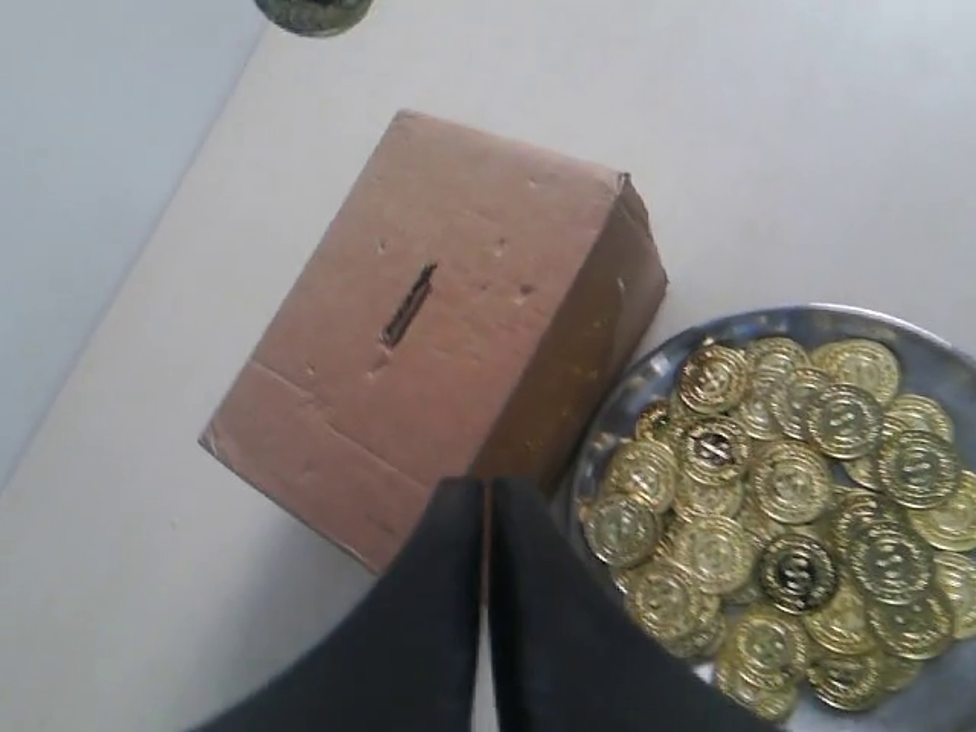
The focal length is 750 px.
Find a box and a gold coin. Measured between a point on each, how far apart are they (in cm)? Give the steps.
Box: at (479, 290), depth ≈ 32.5 cm
Gold coin: at (845, 415), depth ≈ 34.0 cm
Difference in the image plane ≈ 17.4 cm
Depth difference = 34.0 - 32.5 = 1.5 cm
Straight-line distance = √(difference in the image plane² + depth difference²) = √(17.4² + 1.5²) = 17.5 cm
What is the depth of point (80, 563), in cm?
49.9
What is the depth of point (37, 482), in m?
0.542
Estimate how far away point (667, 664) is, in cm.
7.0
